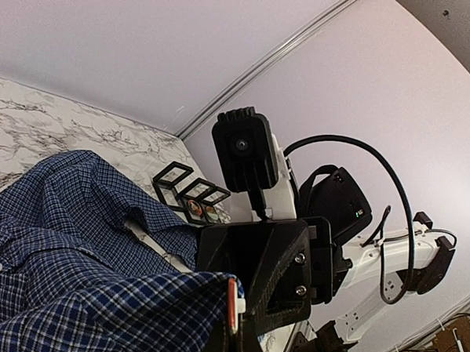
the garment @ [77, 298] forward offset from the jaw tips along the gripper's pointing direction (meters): 0.018
